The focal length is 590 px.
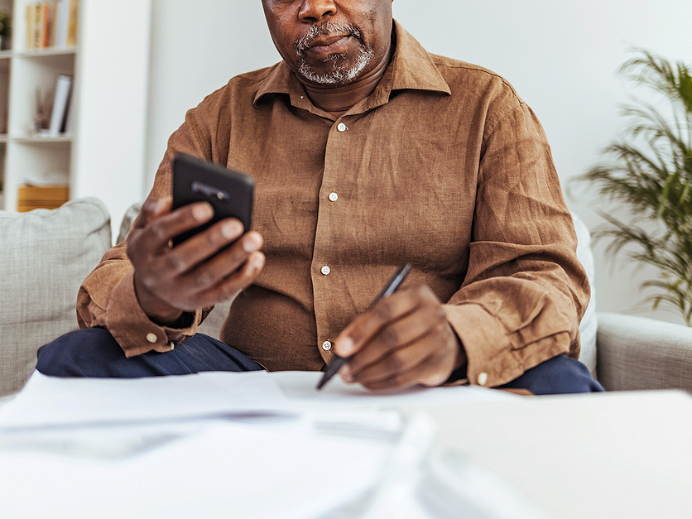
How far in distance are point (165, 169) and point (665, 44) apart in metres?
1.56

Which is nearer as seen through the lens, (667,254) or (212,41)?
(667,254)

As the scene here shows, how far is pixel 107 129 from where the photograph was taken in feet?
7.55

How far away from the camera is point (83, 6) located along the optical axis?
2.21 metres

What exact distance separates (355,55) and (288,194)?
0.27 m

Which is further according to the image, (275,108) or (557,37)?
(557,37)

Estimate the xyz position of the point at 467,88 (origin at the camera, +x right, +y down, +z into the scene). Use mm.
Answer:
(212, -297, 1021)

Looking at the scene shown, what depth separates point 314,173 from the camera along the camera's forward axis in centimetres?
103

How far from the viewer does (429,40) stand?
6.48 feet

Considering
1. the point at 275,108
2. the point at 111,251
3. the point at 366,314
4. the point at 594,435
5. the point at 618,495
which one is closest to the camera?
the point at 618,495

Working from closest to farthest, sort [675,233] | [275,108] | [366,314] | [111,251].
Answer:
[366,314], [111,251], [275,108], [675,233]

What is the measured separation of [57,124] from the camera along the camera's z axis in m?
2.39

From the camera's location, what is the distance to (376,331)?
20.6 inches

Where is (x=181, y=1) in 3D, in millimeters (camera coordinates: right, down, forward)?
(-644, -1012, 2304)

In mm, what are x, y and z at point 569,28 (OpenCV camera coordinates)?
(703, -725, 1835)

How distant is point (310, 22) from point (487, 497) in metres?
0.92

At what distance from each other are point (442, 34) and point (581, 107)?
51 cm

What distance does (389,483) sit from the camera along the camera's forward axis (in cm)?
30

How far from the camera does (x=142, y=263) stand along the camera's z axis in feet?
2.03

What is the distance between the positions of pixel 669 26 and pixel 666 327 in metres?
1.08

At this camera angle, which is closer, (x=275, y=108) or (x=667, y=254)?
(x=275, y=108)

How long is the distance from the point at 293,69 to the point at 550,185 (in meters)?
0.50

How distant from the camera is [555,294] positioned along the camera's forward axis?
0.71 metres
